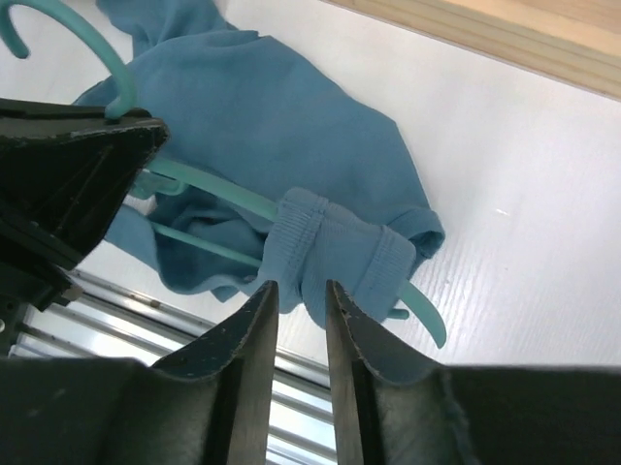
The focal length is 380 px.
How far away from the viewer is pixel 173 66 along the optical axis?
0.303 m

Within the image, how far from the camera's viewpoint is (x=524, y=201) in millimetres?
317

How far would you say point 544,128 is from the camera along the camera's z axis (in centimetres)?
31.5

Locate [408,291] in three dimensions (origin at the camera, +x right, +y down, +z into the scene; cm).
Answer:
(5.3, 3.0, 20.8)

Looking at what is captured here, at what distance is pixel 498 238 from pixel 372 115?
148 mm

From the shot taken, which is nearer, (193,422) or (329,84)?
(193,422)

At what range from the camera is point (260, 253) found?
0.325m

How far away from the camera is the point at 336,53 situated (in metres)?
0.334

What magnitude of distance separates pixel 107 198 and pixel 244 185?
133 millimetres

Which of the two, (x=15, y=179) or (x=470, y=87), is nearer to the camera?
(x=15, y=179)

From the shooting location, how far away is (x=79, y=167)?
16.8 centimetres

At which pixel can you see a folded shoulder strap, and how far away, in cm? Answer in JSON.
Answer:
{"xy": [335, 252], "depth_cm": 19.6}

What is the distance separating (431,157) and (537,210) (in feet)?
0.322

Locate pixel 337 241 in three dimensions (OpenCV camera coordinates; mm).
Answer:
(14, 3, 196)

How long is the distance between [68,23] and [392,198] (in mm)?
235

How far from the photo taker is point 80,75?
1.178 ft

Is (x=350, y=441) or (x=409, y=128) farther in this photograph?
(x=409, y=128)

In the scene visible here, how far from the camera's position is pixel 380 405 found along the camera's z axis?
0.166 feet
